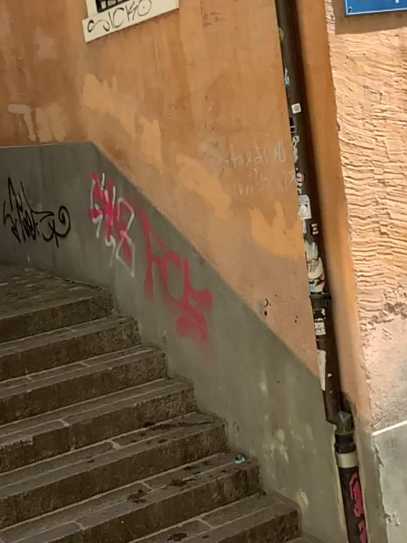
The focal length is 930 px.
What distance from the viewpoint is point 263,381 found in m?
4.78

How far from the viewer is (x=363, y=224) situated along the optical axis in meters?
4.14

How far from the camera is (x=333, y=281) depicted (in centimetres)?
412

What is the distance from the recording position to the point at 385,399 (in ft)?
14.1

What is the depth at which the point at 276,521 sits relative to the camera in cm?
479

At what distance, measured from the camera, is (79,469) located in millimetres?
4915

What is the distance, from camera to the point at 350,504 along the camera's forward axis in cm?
438

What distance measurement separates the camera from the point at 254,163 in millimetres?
4539

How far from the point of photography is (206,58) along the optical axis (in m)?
4.76
